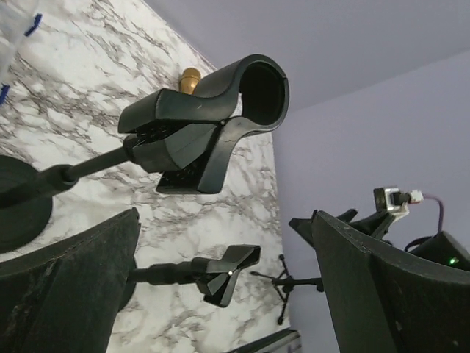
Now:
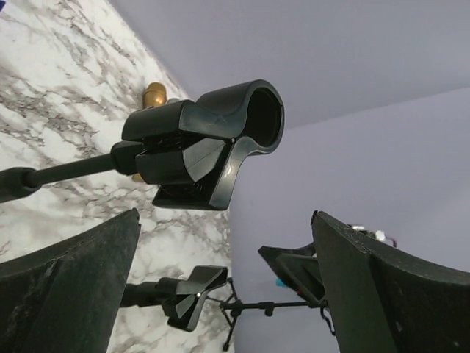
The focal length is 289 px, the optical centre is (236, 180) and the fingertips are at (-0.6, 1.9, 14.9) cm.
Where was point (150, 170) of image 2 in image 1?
[146, 160]
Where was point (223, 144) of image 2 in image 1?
[213, 127]
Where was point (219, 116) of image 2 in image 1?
[205, 99]
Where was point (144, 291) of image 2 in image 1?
[182, 270]
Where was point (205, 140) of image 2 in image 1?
[190, 126]
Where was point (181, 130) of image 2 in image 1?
[160, 119]
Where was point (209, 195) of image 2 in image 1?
[198, 180]
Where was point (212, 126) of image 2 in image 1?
[196, 110]
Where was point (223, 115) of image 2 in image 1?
[209, 98]
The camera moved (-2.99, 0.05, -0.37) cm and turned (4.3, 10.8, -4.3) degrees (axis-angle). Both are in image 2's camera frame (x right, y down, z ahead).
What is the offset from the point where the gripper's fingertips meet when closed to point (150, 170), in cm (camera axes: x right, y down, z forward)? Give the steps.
Match in image 1: (146, 160)
Lens distortion: small
With the camera's turn undone = (146, 160) rotated by (-4.3, -10.8, 4.3) degrees = (83, 172)
Parallax in x = 83 - 150 = -67 px
Pixels from centre = 83 - 236 = -153 px
Depth = (focal length × move right - pixels from centre × move ahead) / parallax = (289 × (-2.99) - (-153) × (-0.37)) / (-67) = (-864.11 - 56.61) / (-67) = -920.72 / (-67) = 13.7 cm
Right of the camera = (x - centre x) × depth / focal length = (150 - 236) × 13.7 / 289 = -4.1 cm
Down from the camera = (y - centre y) × depth / focal length = (170 - 180) × 13.7 / 289 = -0.5 cm
From the fingertips = (right, down, depth) - fingertips = (-4.1, -0.5, 13.7) - (-0.6, 1.9, 14.9) = (-3.5, -2.4, -1.2) cm
Between the fingers? no
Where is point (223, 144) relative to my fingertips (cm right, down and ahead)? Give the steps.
Match in image 1: (213, 127)
Lens distortion: small
With the camera's turn undone = (213, 127) rotated by (-4.3, -10.8, 4.3) degrees = (161, 144)
Parallax in x = 161 - 223 = -62 px
Pixels from centre = 161 - 236 = -75 px
Depth = (focal length × move right - pixels from centre × move ahead) / parallax = (289 × (-2.99) - (-75) × (-0.37)) / (-62) = (-864.11 - 27.75) / (-62) = -891.86 / (-62) = 14.4 cm
Right of the camera = (x - centre x) × depth / focal length = (223 - 236) × 14.4 / 289 = -0.6 cm
Down from the camera = (y - centre y) × depth / focal length = (144 - 180) × 14.4 / 289 = -1.8 cm
From the fingertips = (right, down, depth) - fingertips = (-0.6, -1.8, 14.4) - (-0.6, 1.9, 14.9) = (0.0, -3.7, -0.5) cm
Between the fingers? no
